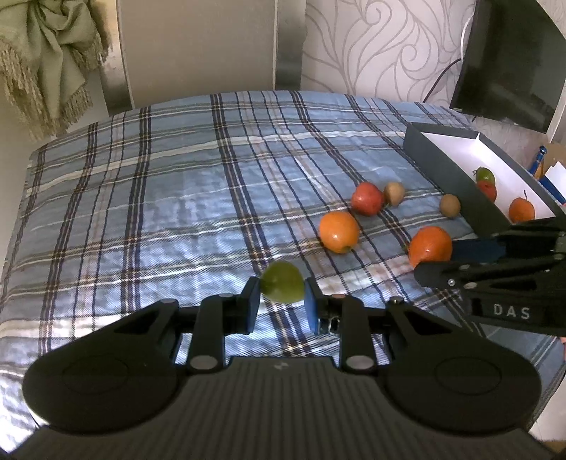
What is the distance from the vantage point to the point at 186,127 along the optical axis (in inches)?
13.03

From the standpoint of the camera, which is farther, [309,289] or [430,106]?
[430,106]

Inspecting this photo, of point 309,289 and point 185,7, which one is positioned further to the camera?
point 185,7

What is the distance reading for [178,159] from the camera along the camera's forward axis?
0.963ft

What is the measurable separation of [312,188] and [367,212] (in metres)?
0.06

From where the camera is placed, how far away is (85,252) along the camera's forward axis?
0.628ft

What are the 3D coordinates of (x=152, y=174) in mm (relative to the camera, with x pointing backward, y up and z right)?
(-271, 54, -147)

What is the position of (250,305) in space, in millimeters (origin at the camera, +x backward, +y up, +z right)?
(-110, -36, -14)

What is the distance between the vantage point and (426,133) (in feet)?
1.09

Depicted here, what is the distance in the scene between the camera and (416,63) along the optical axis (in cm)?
55.0

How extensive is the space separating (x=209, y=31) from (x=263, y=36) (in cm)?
9.9

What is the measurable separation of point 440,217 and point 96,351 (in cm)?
29.4

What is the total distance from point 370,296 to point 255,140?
0.782 ft

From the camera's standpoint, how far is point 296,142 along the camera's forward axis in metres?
0.33

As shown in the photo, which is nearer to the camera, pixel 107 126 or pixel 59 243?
pixel 59 243

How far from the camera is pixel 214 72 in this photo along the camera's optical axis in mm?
429

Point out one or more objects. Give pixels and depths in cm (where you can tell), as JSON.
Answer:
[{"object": "dark screen", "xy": [509, 60]}, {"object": "green fruit", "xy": [283, 287], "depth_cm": 14.7}, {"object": "fringed green throw", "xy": [46, 60]}, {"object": "plaid cloth", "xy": [159, 212], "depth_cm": 23.1}]

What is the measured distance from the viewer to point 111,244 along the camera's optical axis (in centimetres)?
20.1
